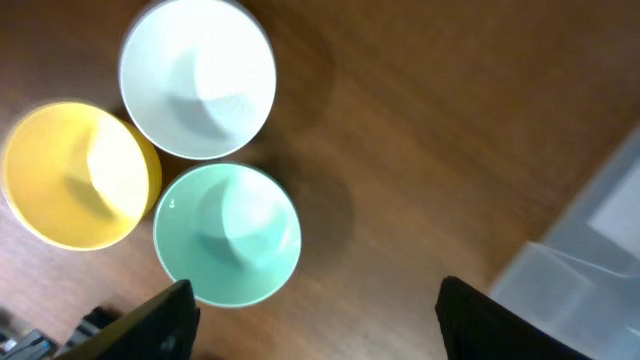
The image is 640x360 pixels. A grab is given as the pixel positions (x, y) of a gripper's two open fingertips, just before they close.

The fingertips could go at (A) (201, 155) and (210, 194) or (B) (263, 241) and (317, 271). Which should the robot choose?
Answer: B

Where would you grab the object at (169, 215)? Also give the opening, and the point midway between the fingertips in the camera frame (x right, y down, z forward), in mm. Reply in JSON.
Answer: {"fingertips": [[176, 283], [209, 228]], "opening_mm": 64, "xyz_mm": [-122, 71, 306]}

